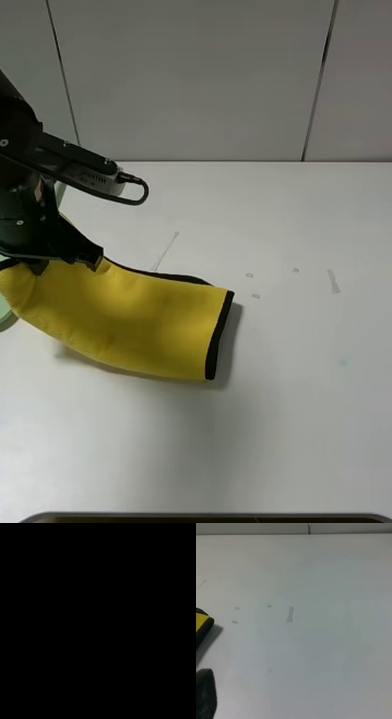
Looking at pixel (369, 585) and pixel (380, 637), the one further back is pixel (369, 585).
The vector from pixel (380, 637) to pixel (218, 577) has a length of 37.3 centimeters.
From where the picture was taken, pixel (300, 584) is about 52.8 centimeters away.
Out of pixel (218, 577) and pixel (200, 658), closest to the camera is pixel (200, 658).
